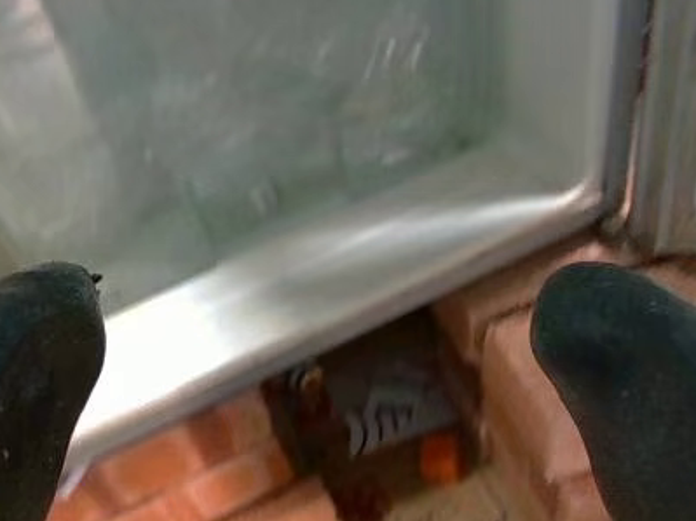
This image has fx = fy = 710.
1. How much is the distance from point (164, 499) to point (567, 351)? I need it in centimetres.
44.7 cm
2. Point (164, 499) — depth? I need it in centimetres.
48.9 cm
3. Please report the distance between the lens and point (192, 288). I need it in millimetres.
464 mm
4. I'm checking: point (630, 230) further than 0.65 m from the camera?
no
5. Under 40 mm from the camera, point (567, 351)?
no
